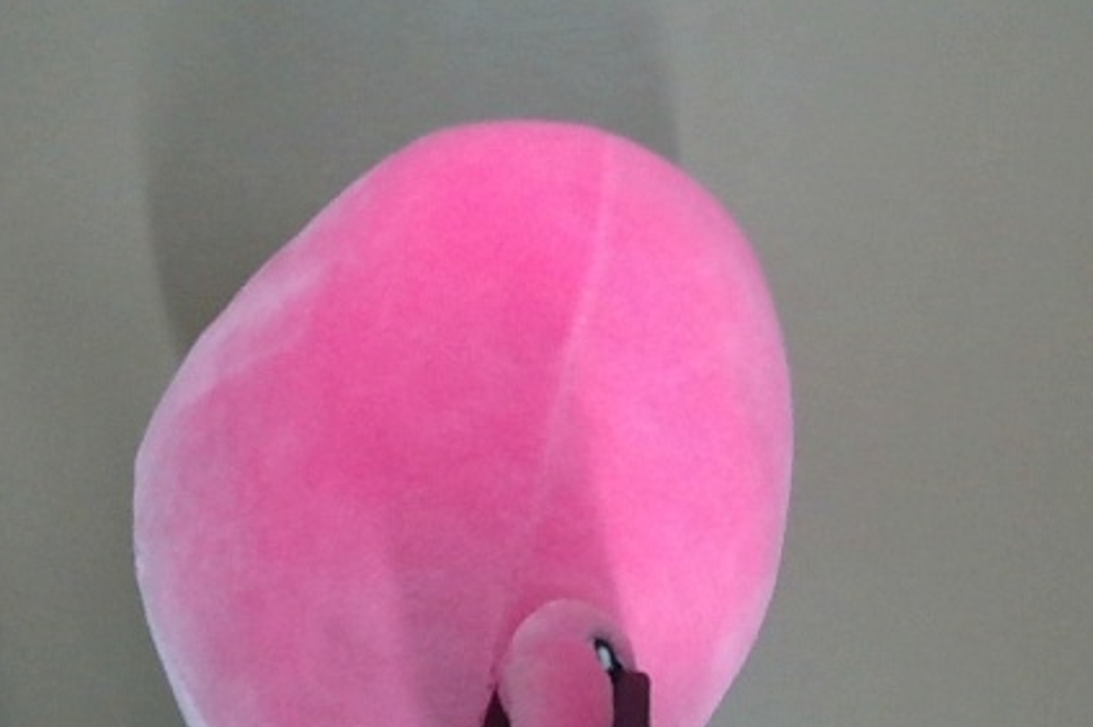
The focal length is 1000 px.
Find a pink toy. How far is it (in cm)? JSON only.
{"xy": [478, 436], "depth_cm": 17.4}
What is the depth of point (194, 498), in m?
0.182
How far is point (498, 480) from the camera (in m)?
0.172
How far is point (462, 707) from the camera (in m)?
0.166
